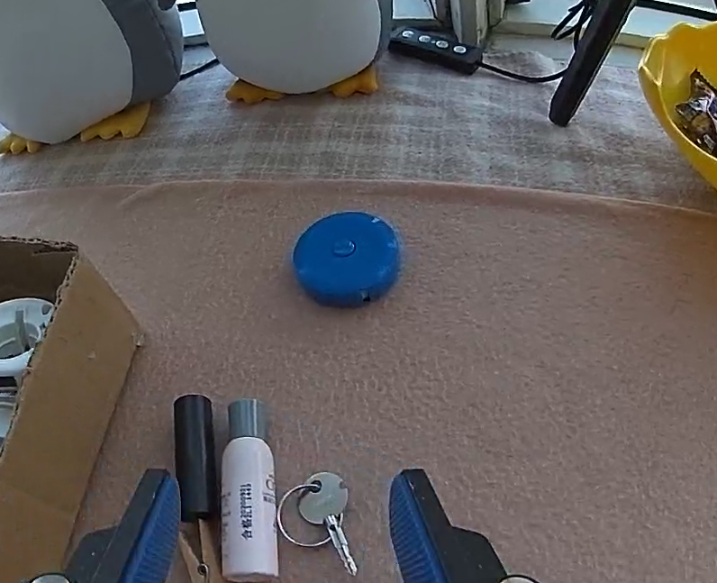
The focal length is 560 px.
**Question:** camera to the black tripod seen at (605,12) distance pls
[metres] Number only.
**Answer:** 0.263

**Question:** Would you say the black cylinder seen at (195,458) is behind the blue round tape measure seen at (346,259), depth-wise, from the camera's view? Write 1 for yes and 0 for no.
**Answer:** 0

**Question:** Please report the distance between the lens and the small white bottle seen at (247,507). [metres] Number only.
**Answer:** 0.184

**Question:** Tell me the distance from the viewpoint to pixel (630,405). [metres] Number only.
**Answer:** 0.208

